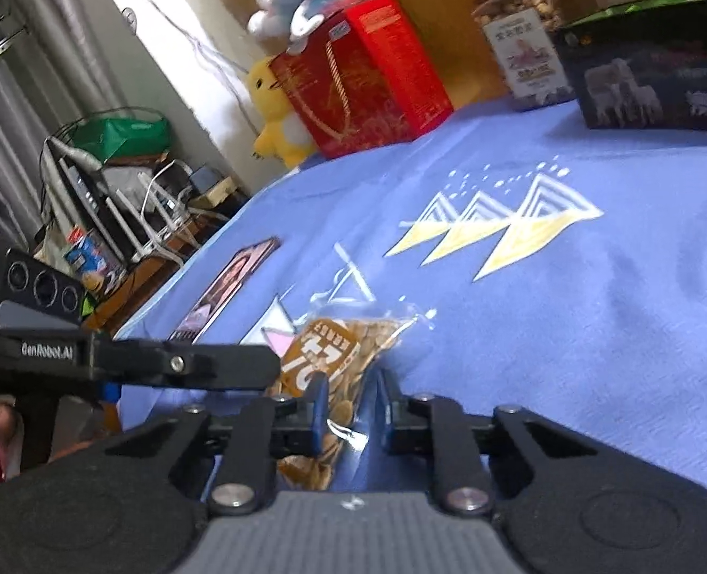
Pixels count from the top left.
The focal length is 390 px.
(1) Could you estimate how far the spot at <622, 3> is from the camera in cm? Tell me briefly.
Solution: 23.5 centimeters.
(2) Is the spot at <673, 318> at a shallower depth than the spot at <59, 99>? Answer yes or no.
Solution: yes
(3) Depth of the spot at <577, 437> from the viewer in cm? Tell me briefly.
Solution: It's roughly 7.0 centimeters from the lens.
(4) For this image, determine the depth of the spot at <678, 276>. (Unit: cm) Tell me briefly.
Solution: 11.6 centimeters, roughly.
